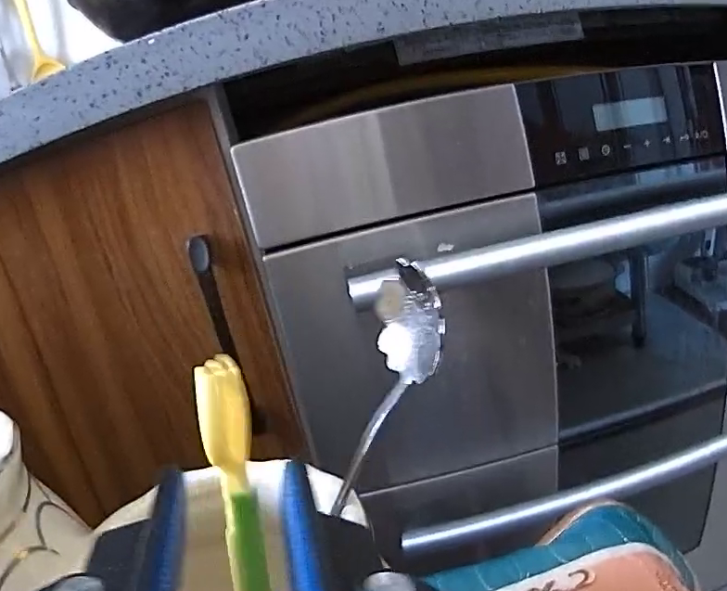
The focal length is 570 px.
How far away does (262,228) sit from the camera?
0.38m

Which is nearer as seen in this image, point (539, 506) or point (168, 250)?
point (168, 250)

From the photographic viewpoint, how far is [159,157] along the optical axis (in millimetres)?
357

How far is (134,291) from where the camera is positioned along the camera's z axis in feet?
1.25

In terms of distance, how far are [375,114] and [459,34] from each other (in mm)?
161

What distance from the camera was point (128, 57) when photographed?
1.015ft

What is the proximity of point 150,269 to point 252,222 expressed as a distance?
0.260 feet

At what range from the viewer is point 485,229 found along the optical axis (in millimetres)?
396

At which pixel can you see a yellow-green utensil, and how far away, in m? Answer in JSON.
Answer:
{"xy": [226, 432], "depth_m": 0.131}

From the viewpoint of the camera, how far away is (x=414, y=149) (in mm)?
375

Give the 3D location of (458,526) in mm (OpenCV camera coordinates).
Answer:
(81, 177, 421)

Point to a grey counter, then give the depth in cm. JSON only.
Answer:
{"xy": [328, 15], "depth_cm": 31.7}

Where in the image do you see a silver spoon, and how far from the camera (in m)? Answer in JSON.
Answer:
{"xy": [407, 321], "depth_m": 0.131}

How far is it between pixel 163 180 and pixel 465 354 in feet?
0.81

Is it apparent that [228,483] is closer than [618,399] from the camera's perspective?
Yes

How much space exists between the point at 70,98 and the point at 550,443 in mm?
447

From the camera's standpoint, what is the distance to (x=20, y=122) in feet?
1.01

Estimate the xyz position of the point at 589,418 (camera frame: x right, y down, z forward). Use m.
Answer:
(0.199, 0.100, 0.461)

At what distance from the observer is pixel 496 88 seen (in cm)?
36.9

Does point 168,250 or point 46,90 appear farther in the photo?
point 168,250
